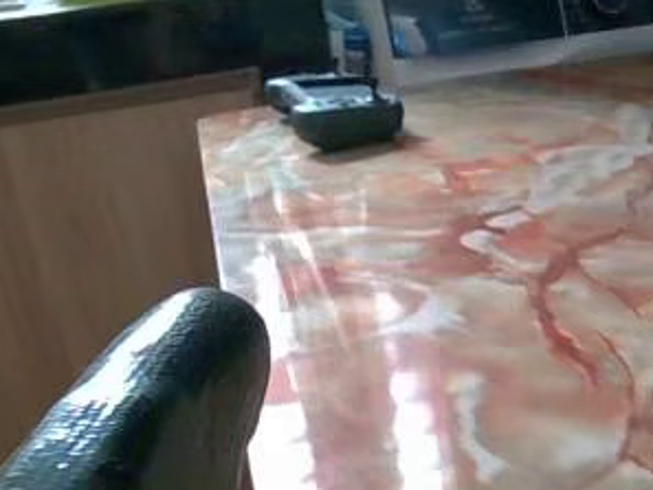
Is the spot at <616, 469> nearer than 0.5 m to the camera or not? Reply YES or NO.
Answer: YES
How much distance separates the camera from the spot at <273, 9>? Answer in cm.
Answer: About 116.5 cm from the camera.
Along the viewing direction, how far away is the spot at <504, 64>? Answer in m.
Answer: Around 1.091 m.
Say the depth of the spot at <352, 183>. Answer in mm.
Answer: That's 645 mm.
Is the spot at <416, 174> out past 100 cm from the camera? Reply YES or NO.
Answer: NO
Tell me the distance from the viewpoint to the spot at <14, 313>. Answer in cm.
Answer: I'd estimate 119.0 cm.
